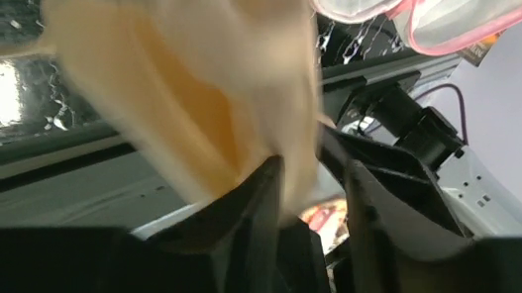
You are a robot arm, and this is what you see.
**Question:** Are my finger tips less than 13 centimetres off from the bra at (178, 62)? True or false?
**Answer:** true

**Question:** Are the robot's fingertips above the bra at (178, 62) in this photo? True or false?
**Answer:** false

